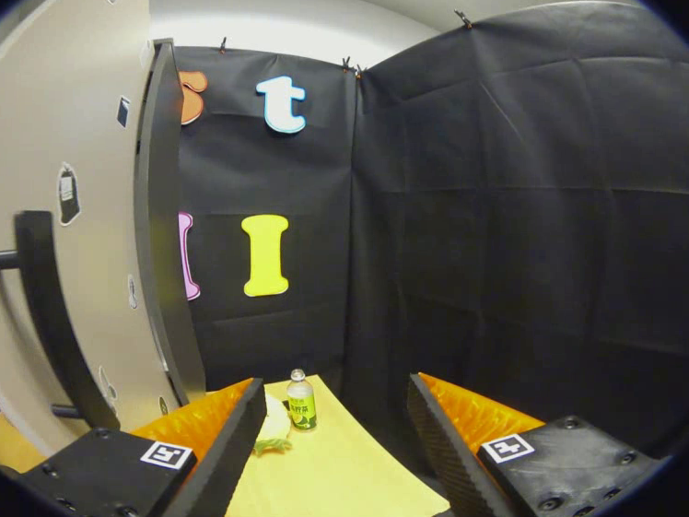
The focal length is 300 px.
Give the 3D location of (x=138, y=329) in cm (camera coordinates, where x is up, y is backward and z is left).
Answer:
(-9.9, -29.3, 24.6)

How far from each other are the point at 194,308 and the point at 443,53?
1114mm

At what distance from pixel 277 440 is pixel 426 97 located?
3.400 feet

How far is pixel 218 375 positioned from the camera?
2.941ft

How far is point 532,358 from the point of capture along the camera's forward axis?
0.54m

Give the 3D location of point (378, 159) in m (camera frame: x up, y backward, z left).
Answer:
(0.370, -0.939, -0.112)

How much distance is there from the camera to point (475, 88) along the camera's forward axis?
1.845 feet

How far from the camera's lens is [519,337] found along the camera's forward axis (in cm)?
57.1

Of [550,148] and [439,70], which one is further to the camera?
[439,70]

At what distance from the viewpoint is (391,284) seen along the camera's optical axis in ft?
3.20

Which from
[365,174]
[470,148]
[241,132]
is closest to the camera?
[470,148]

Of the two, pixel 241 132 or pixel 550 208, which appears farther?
pixel 241 132

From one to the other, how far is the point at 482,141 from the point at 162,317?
0.74m

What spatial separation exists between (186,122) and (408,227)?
29.79 inches

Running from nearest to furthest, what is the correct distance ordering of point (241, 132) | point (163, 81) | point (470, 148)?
point (163, 81), point (470, 148), point (241, 132)

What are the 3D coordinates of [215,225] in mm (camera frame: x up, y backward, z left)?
(112, -829, 381)

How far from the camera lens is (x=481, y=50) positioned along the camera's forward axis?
500 mm

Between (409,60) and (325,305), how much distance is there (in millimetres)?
986

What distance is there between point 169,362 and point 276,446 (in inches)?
13.17

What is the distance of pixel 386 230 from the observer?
0.96m

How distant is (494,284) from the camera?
2.066 feet

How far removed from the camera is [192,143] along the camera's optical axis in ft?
2.44
